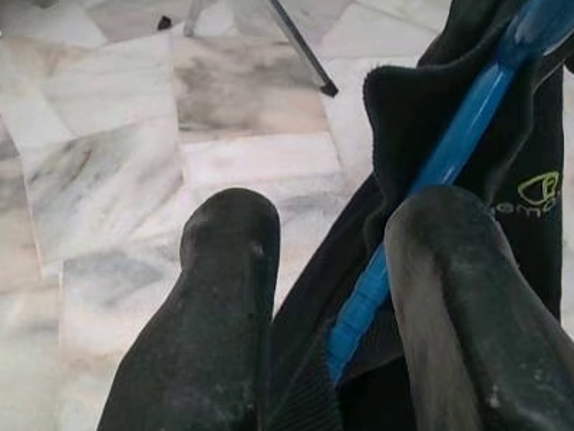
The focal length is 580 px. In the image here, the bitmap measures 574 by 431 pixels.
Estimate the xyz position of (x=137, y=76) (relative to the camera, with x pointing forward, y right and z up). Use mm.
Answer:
(1160, -304, 280)

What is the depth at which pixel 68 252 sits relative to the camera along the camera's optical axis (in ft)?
3.11

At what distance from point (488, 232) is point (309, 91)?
103.9 centimetres

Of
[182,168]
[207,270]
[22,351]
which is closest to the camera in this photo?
[207,270]

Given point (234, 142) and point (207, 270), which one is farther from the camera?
point (234, 142)

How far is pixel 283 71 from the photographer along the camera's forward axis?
1.13 meters

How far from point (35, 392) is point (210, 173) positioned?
1.437 feet

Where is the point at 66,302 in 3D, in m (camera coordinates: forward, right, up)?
(0.897, -0.343, -0.136)

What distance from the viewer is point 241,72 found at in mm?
1141

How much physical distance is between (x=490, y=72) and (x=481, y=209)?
52 mm

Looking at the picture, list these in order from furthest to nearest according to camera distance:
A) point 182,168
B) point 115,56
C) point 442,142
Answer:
point 115,56 → point 182,168 → point 442,142

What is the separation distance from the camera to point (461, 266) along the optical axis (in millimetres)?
75

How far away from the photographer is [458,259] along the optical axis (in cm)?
7.7

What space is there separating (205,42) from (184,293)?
1.20m

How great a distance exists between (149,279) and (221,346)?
2.871 ft

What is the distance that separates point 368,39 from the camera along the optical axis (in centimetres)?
116.3

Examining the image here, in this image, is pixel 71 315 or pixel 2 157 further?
pixel 2 157

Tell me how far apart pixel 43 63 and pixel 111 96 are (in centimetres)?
20.4

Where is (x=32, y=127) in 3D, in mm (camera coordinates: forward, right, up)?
(1109, -494, 170)

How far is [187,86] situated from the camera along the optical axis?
3.711 feet

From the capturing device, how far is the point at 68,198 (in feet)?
3.31

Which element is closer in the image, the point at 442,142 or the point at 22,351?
the point at 442,142

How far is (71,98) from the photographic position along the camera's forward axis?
45.09 inches
